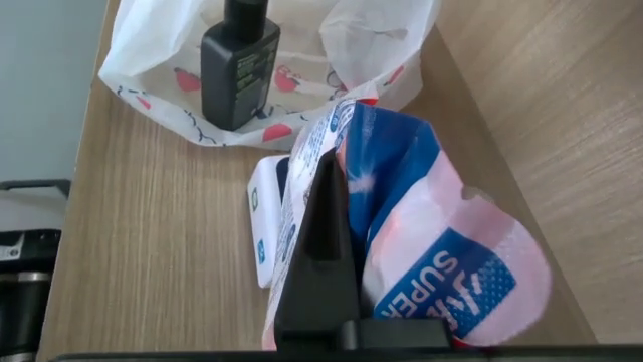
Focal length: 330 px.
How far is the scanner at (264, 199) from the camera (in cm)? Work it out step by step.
Physical size: about 9.0 cm
Edge pixels: (256, 272), (270, 157)
Size in the image = sqrt((270 - 256)^2 + (272 - 157)^2) = 116 px
Depth = focal length * physical size / size in the image = 330 * 9.0 / 116 = 25.6 cm
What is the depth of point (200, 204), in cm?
27.8
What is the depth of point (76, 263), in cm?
23.1
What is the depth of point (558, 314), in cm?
32.8
